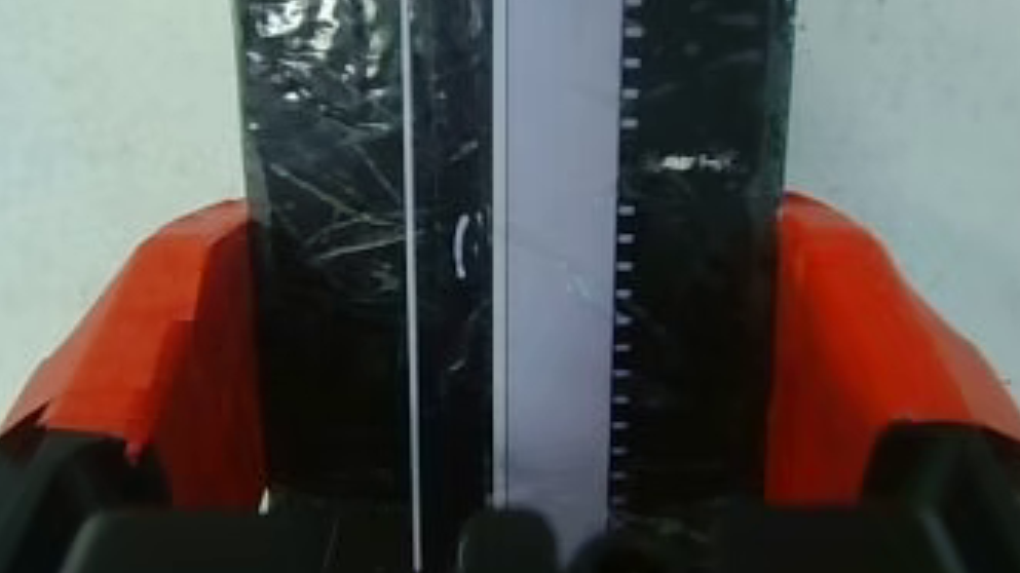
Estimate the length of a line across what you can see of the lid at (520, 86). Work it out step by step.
Actual size ≈ 6.2 cm
Edge pixels: (244, 80), (786, 92)
Size in pixels = √((786 - 244)² + (92 - 80)²) = 542 px
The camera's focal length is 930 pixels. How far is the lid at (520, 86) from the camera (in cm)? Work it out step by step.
Depth = focal length · actual size / size in pixels = 930 · 6.2 / 542 = 10.6 cm
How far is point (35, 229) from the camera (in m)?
0.156
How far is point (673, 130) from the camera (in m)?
0.105
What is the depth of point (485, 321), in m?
0.108
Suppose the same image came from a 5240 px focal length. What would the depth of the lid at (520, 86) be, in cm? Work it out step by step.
Depth = focal length · actual size / size in pixels = 5240 · 6.2 / 542 = 59.9 cm
